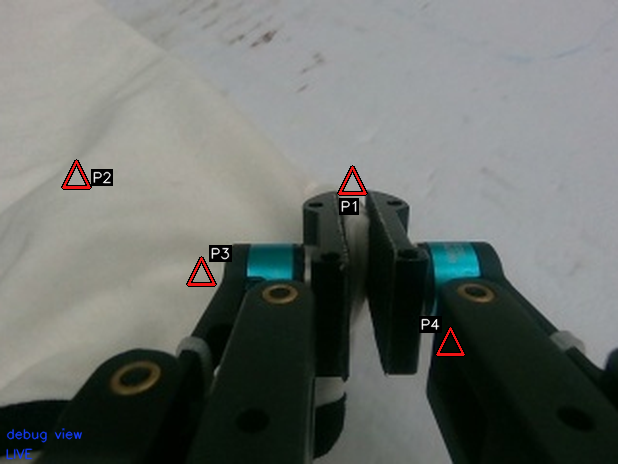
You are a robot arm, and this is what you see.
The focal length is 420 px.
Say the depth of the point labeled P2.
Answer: Around 14.4 cm.
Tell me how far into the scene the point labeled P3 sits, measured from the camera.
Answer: About 11.9 cm from the camera.
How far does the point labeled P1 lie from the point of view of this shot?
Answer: 15.4 cm or so.
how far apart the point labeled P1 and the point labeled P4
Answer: 9.4 cm
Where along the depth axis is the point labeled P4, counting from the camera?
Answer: About 6.8 cm.
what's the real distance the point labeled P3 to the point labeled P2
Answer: They're about 6.3 cm apart.
